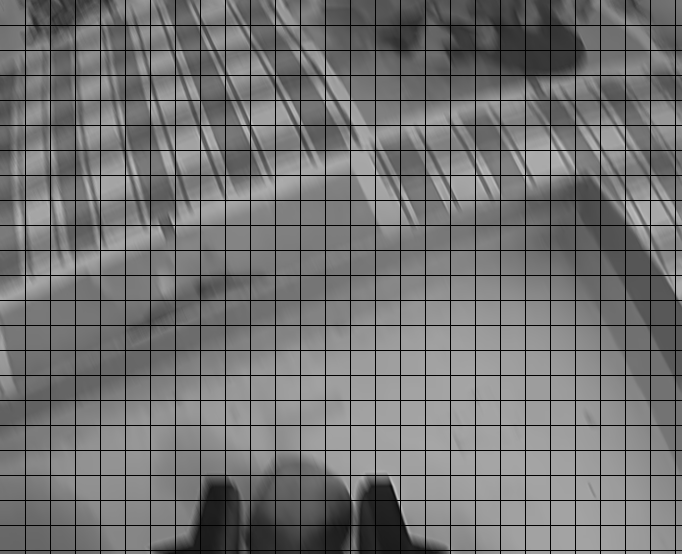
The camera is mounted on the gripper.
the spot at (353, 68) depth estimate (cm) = 19.4
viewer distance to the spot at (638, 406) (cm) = 14.3
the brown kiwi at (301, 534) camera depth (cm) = 11.8
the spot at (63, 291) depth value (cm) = 16.3
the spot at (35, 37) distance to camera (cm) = 23.3
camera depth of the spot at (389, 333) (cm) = 15.5
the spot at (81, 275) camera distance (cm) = 16.5
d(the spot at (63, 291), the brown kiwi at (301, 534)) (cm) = 9.9
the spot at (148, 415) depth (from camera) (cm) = 14.9
